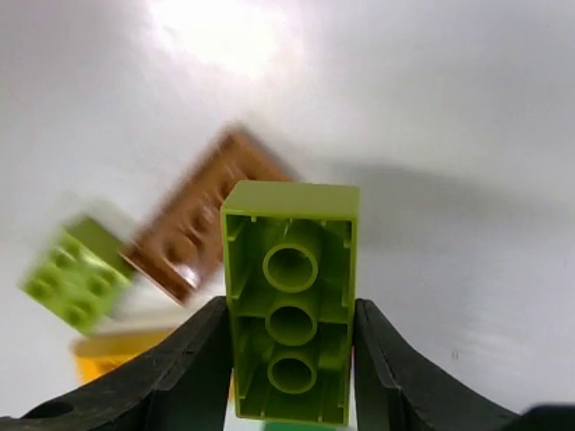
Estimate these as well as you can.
Depth check: which is nearer the camera, the point at (62,105) or the point at (327,281)?
The point at (327,281).

In three-dimensional space, how far apart are the lime-green lego near (290,303) and the point at (20,108)?
0.139 metres.

Checking: how far is the point at (20,108) from my camera right now?
0.207 metres.

How far into the scene is the lime-green lego near (290,303), counting from the camera?
0.130 metres.

From this vantage point, how far off is the point at (451,248)?
0.205 metres.

Check whether the distance from the camera to the point at (430,412) is below 0.1 metres. Return a boolean.
True

